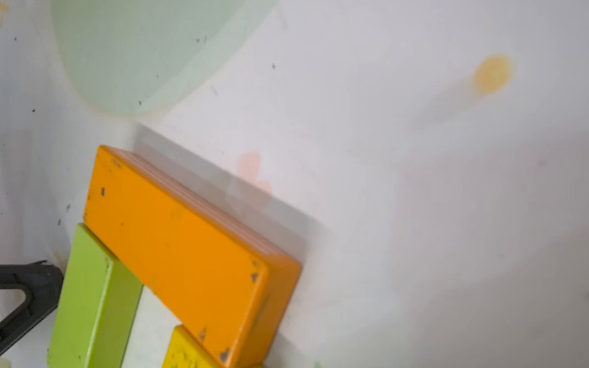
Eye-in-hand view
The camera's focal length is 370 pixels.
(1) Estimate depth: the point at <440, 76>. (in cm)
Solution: approx. 8.1 centimeters
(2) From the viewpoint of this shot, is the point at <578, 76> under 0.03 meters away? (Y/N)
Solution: N
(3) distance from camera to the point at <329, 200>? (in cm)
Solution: approx. 9.1 centimeters
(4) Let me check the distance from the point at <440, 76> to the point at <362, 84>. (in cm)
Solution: approx. 1.7 centimeters
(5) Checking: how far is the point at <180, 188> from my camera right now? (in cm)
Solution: approx. 11.5 centimeters
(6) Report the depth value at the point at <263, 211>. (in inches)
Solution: approx. 4.0 inches
